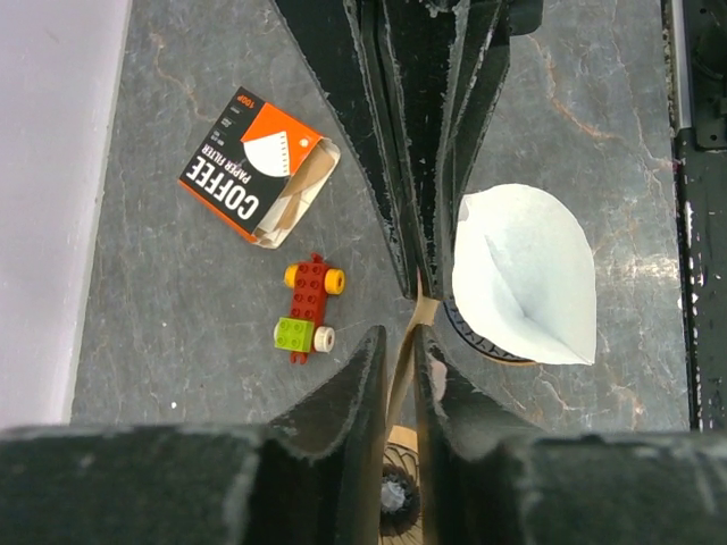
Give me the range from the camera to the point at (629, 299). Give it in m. Looks like 0.456 m.
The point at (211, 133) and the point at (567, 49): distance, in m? About 0.411 m, straight-line.
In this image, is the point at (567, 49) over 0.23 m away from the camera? Yes.
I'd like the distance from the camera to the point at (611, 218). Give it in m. Close to 0.475 m.
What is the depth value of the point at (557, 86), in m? It's about 0.518 m away.
